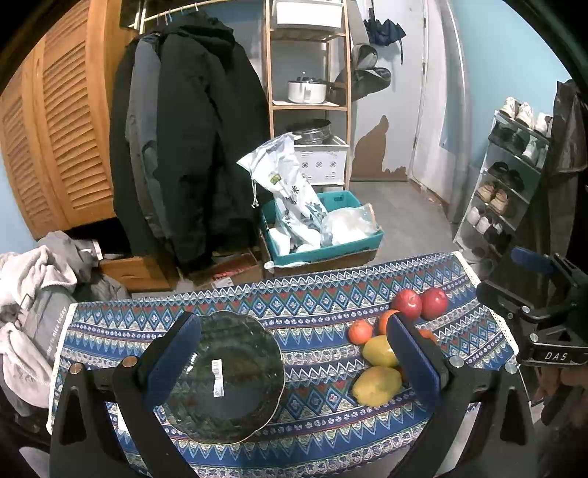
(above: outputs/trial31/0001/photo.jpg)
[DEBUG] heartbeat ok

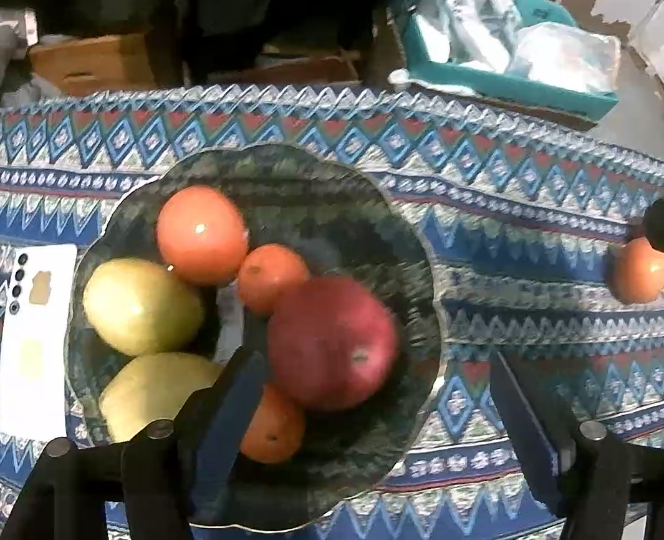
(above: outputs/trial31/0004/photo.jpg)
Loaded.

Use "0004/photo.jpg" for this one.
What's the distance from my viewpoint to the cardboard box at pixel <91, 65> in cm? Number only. 60.2
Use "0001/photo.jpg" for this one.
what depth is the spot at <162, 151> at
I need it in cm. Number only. 45.9
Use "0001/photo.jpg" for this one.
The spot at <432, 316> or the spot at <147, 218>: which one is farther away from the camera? spot at <147, 218>
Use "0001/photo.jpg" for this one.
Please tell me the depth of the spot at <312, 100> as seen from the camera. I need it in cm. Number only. 69.6
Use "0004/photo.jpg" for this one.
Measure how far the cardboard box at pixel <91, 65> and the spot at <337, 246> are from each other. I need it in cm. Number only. 73.8
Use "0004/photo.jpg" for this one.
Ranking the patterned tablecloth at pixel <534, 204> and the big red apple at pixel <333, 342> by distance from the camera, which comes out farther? patterned tablecloth
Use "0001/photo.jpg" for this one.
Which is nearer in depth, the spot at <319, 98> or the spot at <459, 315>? spot at <459, 315>
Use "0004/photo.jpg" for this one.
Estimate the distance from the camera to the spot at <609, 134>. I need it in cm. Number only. 93.8
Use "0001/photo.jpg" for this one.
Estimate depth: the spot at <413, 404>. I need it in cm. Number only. 28.6
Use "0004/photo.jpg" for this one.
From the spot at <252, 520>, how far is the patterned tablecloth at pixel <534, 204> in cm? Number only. 34.3
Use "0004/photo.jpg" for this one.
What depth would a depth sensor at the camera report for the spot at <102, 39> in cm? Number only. 55.5
